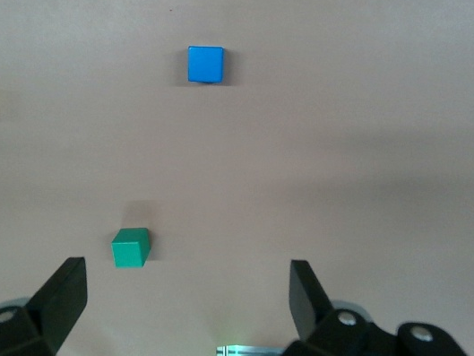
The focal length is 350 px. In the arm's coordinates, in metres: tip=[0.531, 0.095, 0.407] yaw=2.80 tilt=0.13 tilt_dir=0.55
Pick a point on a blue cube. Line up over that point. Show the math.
Blue cube: pixel (205, 65)
Where the gripper would land: (225, 124)
Error right in the image ~ -0.026 m
Error up in the image ~ 0.096 m
Image right, in the arm's axes = (cos(yaw), sin(yaw)) = (cos(2.80), sin(2.80)) = (-0.942, 0.335)
Image up, in the arm's axes = (-sin(yaw), cos(yaw)) = (-0.335, -0.942)
Move = error right * image right + error up * image up = -0.026 * (-0.942, 0.335) + 0.096 * (-0.335, -0.942) = (-0.008, -0.099) m
Target = tip + move = (0.531, 0.095) + (-0.008, -0.099) = (0.523, -0.004) m
Length of the move = sqrt((-0.008)**2 + (-0.099)**2) = 0.099 m
Lined up to begin with (within 0.02 m)? 0.099 >= 0.02, so no
